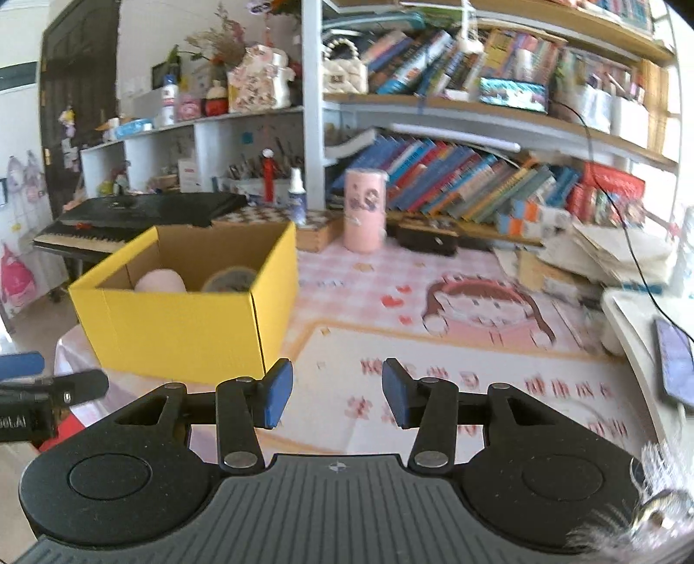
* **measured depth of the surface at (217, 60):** 34 inches
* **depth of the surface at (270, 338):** 13 inches
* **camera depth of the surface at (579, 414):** 10 inches
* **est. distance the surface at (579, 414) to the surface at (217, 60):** 51 inches
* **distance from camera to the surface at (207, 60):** 37 inches
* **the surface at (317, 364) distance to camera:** 14 inches
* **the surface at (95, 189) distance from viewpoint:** 46 inches
